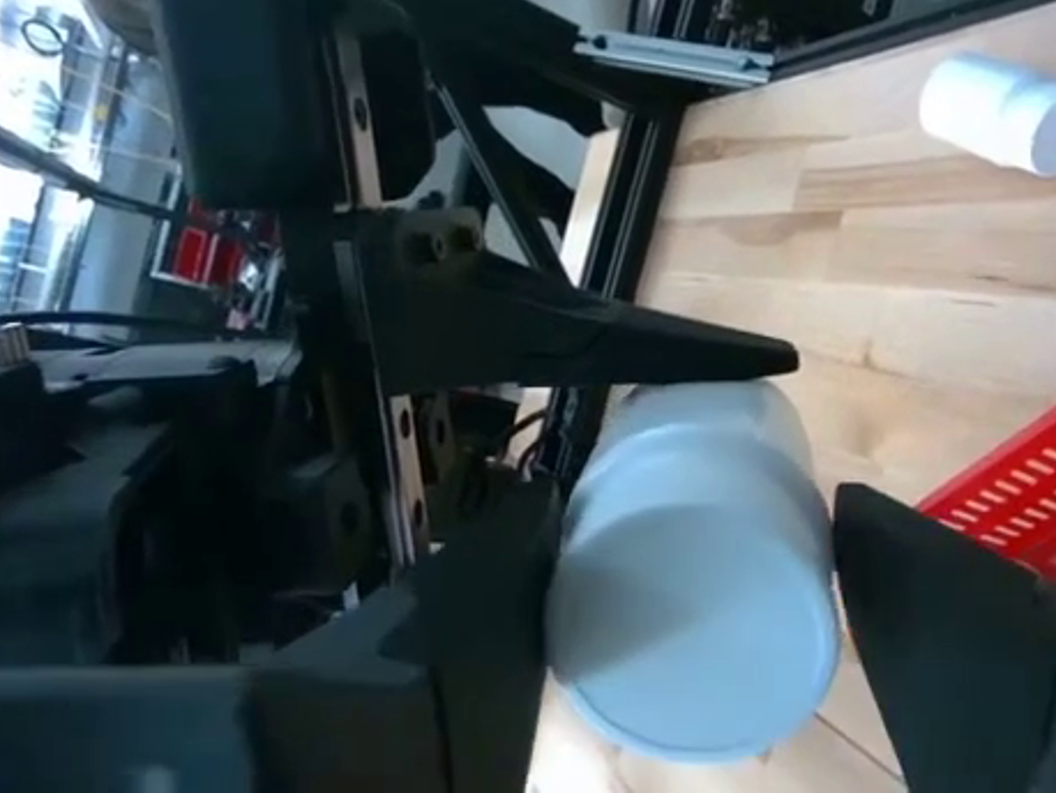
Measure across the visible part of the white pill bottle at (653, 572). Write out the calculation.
Actual size: about 3.3 cm
Endpoints: (554, 572), (833, 572)
Size in the image = 833 - 554 = 279 px
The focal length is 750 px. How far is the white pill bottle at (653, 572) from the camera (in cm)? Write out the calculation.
Depth = focal length * actual size / size in the image = 750 * 3.3 / 279 = 8.9 cm
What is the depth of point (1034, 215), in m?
0.332
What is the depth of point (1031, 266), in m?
0.329
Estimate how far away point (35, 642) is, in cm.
8.2
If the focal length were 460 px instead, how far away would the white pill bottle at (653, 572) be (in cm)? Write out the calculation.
Depth = focal length * actual size / size in the image = 460 * 3.3 / 279 = 5.4 cm
